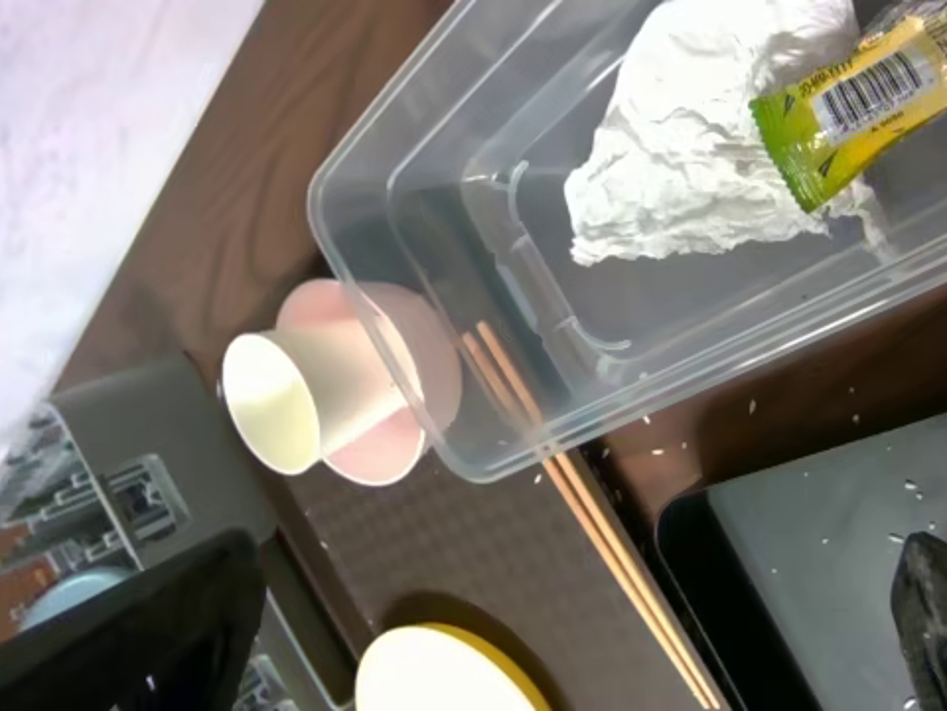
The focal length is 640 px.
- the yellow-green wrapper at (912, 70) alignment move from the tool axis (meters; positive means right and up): [+0.10, +0.07]
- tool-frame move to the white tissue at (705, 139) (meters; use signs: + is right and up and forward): [+0.05, +0.04, +0.18]
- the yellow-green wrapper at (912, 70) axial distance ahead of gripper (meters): 0.13
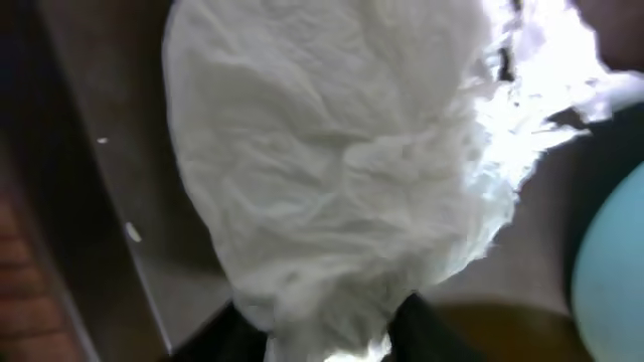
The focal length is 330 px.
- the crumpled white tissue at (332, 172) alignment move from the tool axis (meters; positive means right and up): [+0.00, +0.04]
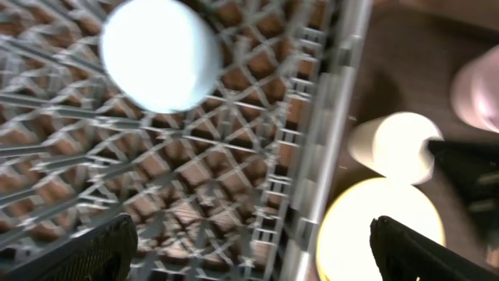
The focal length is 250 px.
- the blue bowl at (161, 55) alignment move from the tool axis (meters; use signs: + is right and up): [-0.08, +0.04]
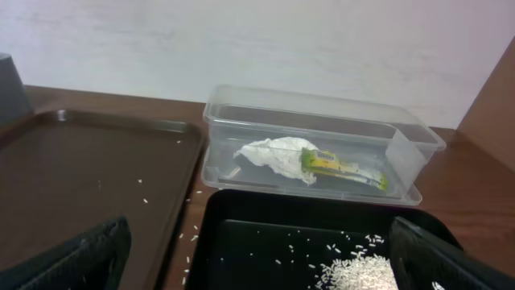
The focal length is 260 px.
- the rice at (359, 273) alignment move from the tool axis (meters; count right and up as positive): [+0.11, -0.16]
